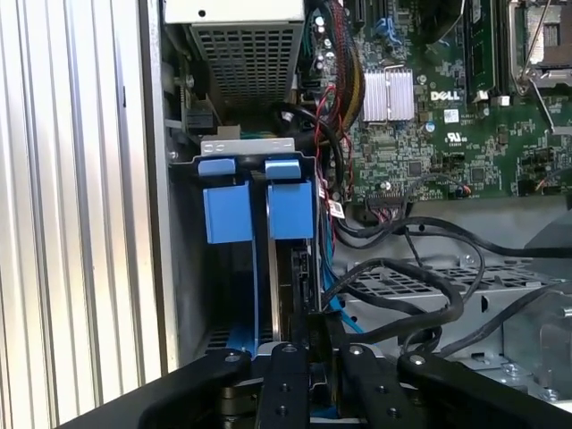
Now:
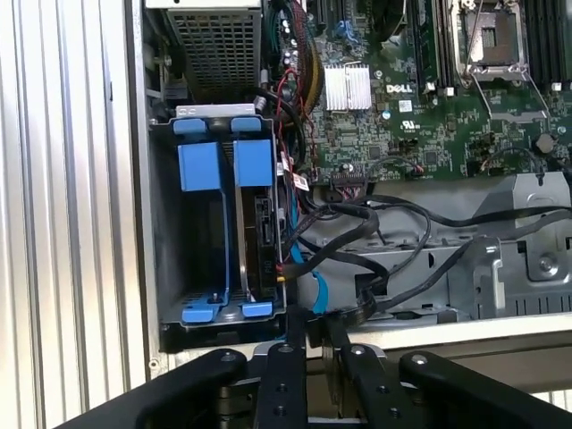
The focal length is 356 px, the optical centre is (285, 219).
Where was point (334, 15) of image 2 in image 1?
[374, 11]
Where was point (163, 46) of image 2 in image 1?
[184, 63]
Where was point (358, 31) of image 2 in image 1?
[401, 29]
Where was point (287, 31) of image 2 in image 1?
[320, 31]
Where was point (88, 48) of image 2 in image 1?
[98, 50]
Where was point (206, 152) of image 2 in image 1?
[236, 196]
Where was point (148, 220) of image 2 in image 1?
[169, 282]
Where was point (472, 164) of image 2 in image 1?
[525, 182]
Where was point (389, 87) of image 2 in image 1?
[433, 94]
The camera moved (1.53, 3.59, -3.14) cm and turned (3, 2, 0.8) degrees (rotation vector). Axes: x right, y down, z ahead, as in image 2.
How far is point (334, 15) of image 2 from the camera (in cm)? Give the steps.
Match in image 1: (374, 11)
Lens distortion: small
Without the rotation = (374, 11) rotated by (-3, -2, -0.8) degrees = (356, 36)
Shift in x = 356 - 334 = 22 px
Pixels from centre = 356 - 285 = 71 px
Depth = (focal length · move right - pixels from centre · move ahead) / shift = (356 · 1.53 - 71 · (-3.14)) / 22 = (544.68 - (-222.94)) / 22 = 767.62 / 22 = 34.9 cm
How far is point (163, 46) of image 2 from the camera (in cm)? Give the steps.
Match in image 1: (184, 63)
Lens distortion: small
Without the rotation = (184, 63) rotated by (-3, -2, -0.8) degrees = (171, 85)
Shift in y = 85 - 46 = 39 px
Pixels from centre = 85 - 219 = -134 px
Depth = (focal length · move down - pixels from centre · move ahead) / shift = (356 · 3.59 - (-134) · (-3.14)) / 39 = (1278.04 - 420.76) / 39 = 857.28 / 39 = 22.0 cm
